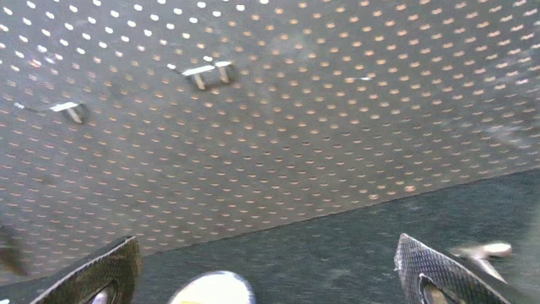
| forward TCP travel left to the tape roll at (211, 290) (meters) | 0.116 |
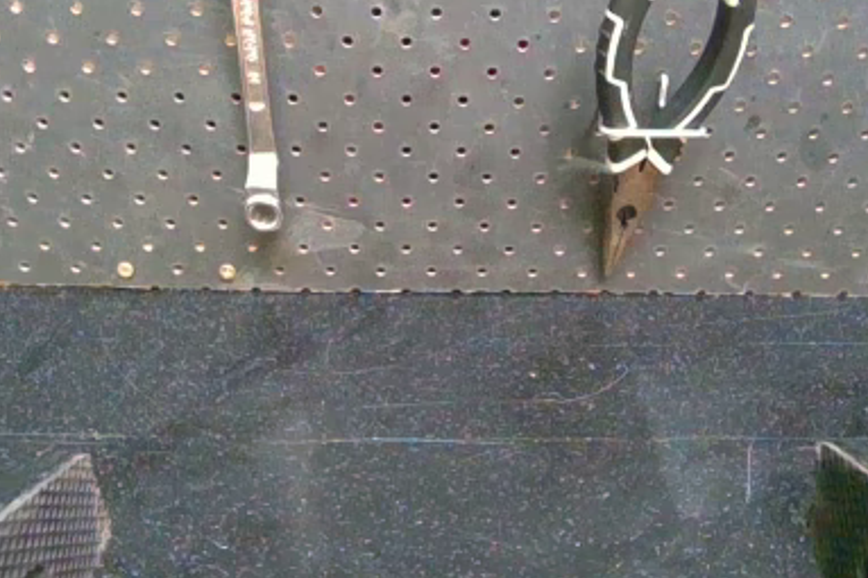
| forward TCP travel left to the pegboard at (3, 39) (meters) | 0.239 |
